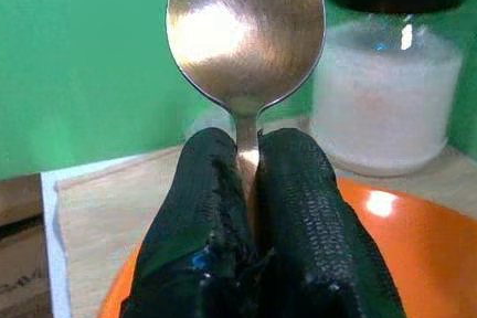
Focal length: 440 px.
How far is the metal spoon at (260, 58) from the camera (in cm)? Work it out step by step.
Actual size: about 3.7 cm
Endpoints: (195, 88), (325, 29)
Size in pixels = sqrt((325 - 195)^2 + (88 - 29)^2) = 143 px
Depth = focal length * actual size / size in pixels = 440 * 3.7 / 143 = 11.4 cm
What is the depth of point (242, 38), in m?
0.116
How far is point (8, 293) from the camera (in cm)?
49.2
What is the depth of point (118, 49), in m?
0.361
